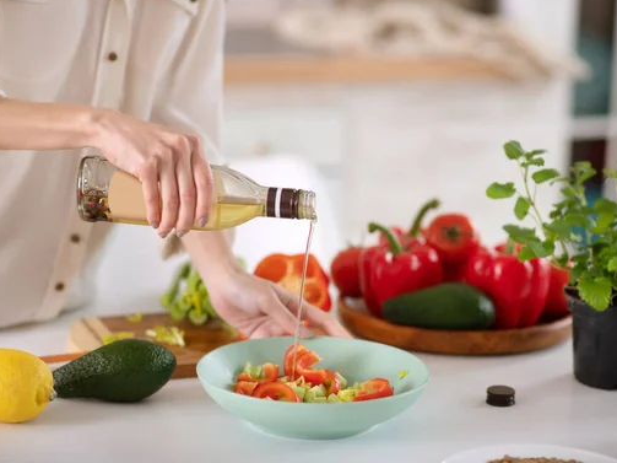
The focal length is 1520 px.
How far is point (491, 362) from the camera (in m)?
1.617
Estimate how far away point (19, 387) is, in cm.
138.9
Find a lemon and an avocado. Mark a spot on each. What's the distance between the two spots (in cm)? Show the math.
Lemon: pixel (6, 385), depth ~ 139.0 cm
Avocado: pixel (117, 372), depth ~ 144.8 cm
Offset across the image ~ 9.4 cm
Depth offset = 144.8 - 139.0 = 5.8 cm
Distance = sqrt(offset across the image**2 + depth offset**2) = sqrt(9.4**2 + 5.8**2) = 11.0 cm
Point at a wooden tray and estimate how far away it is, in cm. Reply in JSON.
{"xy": [453, 338], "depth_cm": 162.7}
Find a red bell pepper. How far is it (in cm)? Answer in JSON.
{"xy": [400, 269], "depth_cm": 170.0}
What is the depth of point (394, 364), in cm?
148.7
